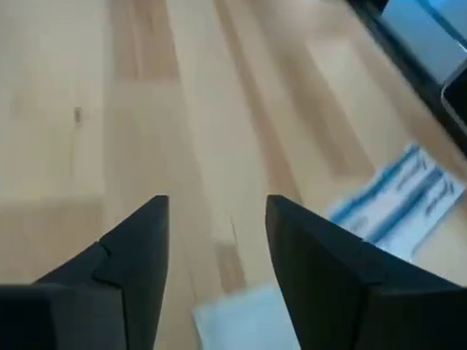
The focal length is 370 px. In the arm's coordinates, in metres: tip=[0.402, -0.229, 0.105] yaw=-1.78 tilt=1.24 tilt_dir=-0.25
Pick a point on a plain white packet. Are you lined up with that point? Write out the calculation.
Plain white packet: pixel (240, 314)
Spot straight below the gripper: (199, 294)
Offset right in the image ≈ 0.015 m
Offset up in the image ≈ -0.006 m
Image right, in the arm's axes = (cos(yaw), sin(yaw)) = (cos(-1.78), sin(-1.78)) = (-0.208, -0.978)
Image up, in the arm's axes = (-sin(yaw), cos(yaw)) = (0.978, -0.208)
Move = offset right · image right + offset up · image up = 0.015 · (-0.208, -0.978) + (-0.006) · (0.978, -0.208) = (-0.009, -0.013) m
New position = tip + move = (0.402, -0.229) + (-0.009, -0.013) = (0.393, -0.242) m
Length of the move = √((-0.009)² + (-0.013)²) = 0.016 m
Lined up (within 0.02 m)? 0.016 < 0.02, so yes
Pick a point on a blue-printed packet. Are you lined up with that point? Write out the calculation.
Blue-printed packet: pixel (397, 198)
Spot straight below the gripper: (199, 294)
Offset right in the image ≈ 0.095 m
Offset up in the image ≈ 0.048 m
Image right, in the arm's axes = (cos(yaw), sin(yaw)) = (cos(-1.78), sin(-1.78)) = (-0.208, -0.978)
Image up, in the arm's axes = (-sin(yaw), cos(yaw)) = (0.978, -0.208)
Move = offset right · image right + offset up · image up = 0.095 · (-0.208, -0.978) + 0.048 · (0.978, -0.208) = (0.027, -0.103) m
New position = tip + move = (0.402, -0.229) + (0.027, -0.103) = (0.429, -0.332) m
Length of the move = √(0.027² + (-0.103)²) = 0.106 m
Lined up (within 0.02 m)? 0.106 ≥ 0.02, so no
